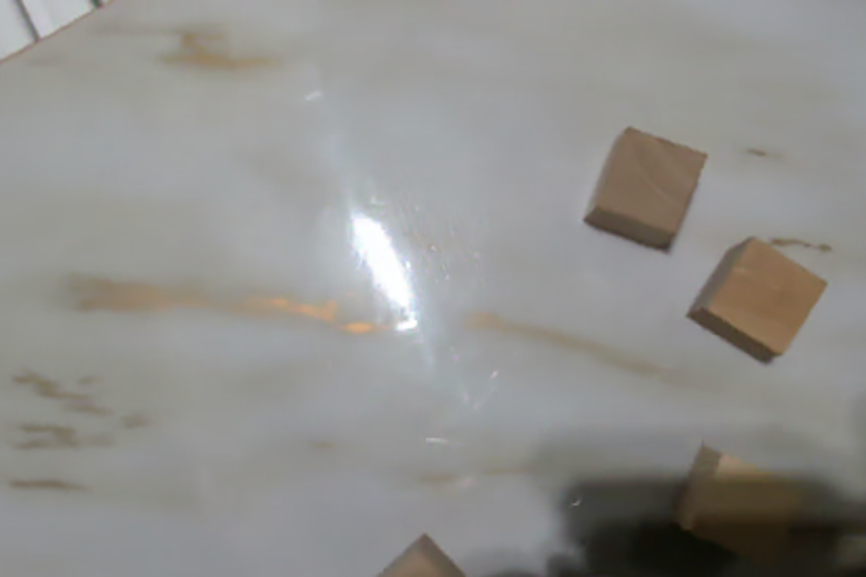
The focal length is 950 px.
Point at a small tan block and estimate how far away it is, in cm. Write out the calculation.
Pixel: (650, 175)
Endpoints: (628, 236), (663, 139)
Size in pixels = √((663 - 628)² + (236 - 139)²) = 103 px
Physical size ≈ 3.4 cm
Depth = focal length · physical size / size in pixels = 950 · 3.4 / 103 = 31.4 cm
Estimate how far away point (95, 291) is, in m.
0.364
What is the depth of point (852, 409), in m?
0.350
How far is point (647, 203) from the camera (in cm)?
32.4
